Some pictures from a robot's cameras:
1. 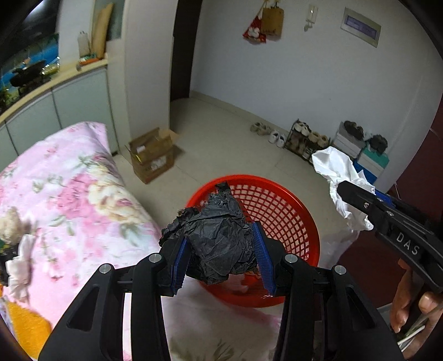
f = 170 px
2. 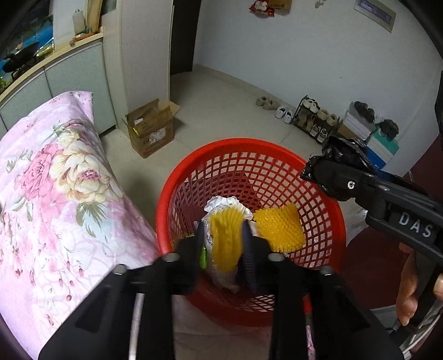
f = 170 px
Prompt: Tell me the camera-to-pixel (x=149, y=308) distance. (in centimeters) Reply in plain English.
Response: I'd say 4.5 centimeters.

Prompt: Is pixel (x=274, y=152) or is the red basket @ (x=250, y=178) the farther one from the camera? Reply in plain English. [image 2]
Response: The red basket @ (x=250, y=178) lies farther out.

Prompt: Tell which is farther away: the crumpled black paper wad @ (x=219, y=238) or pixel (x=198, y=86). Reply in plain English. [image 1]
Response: Pixel (x=198, y=86) is more distant.

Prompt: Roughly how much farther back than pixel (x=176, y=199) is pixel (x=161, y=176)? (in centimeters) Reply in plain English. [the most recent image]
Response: 77.2 centimeters more distance.

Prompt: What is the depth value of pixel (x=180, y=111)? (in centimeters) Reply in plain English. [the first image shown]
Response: About 181.4 centimeters.

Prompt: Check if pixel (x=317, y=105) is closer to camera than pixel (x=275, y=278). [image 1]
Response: No.

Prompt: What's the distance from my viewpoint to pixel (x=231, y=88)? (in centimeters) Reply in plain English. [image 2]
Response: Roughly 170.3 centimeters from the viewpoint.

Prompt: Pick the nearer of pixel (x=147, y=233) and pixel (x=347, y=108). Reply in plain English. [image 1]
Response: It looks like pixel (x=147, y=233) is nearer.

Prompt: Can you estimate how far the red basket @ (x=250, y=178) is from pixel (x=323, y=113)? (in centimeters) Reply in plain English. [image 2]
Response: That's roughly 143.1 centimeters.

